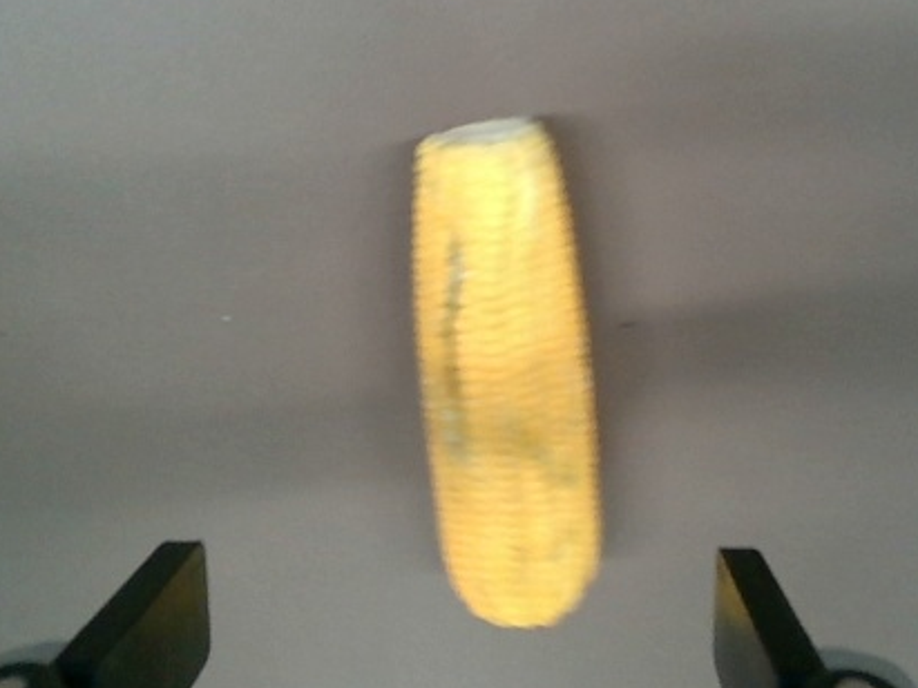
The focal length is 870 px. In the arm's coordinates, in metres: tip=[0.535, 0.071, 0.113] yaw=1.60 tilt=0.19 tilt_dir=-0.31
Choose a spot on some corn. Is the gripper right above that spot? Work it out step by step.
Corn: pixel (503, 349)
Going straight down, the gripper lands at: (500, 392)
Offset right in the picture ≈ 0.001 m
Offset up in the picture ≈ 0.013 m
Picture right, in the arm's axes = (cos(yaw), sin(yaw)) = (cos(1.60), sin(1.60)) = (-0.029, 1.000)
Picture up, in the arm's axes = (-sin(yaw), cos(yaw)) = (-1.000, -0.029)
Move = offset right × picture right + offset up × picture up = 0.001 × (-0.029, 1.000) + 0.013 × (-1.000, -0.029) = (-0.013, 0.001) m
Target = tip + move = (0.535, 0.071) + (-0.013, 0.001) = (0.522, 0.072) m
Distance to move = √((-0.013)² + 0.001²) = 0.013 m
Lined up (within 0.02 m)? 0.013 < 0.02, so yes
